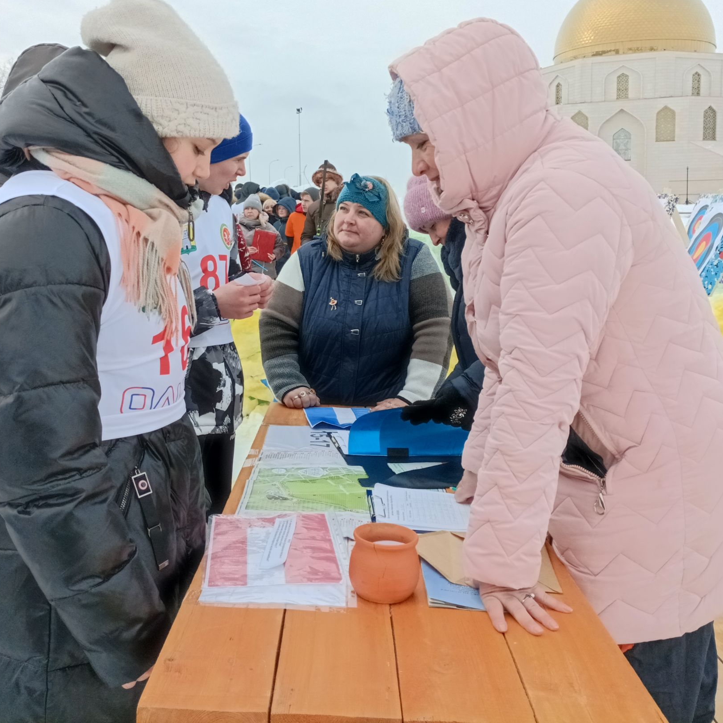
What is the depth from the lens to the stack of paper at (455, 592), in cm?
123.8
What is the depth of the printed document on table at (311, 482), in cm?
171.0
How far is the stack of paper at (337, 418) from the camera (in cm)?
242.2
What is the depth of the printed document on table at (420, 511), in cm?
160.0
